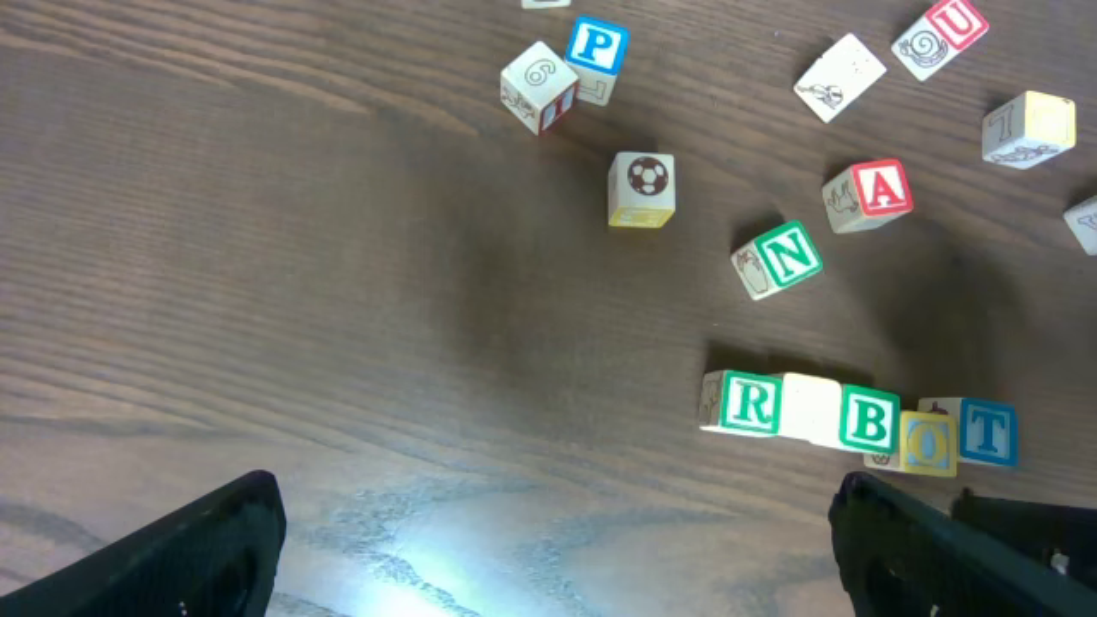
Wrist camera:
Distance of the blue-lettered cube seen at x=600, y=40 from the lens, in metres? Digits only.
0.296

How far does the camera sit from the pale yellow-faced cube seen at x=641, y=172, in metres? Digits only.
0.283

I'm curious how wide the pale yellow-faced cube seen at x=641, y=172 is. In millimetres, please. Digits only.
33

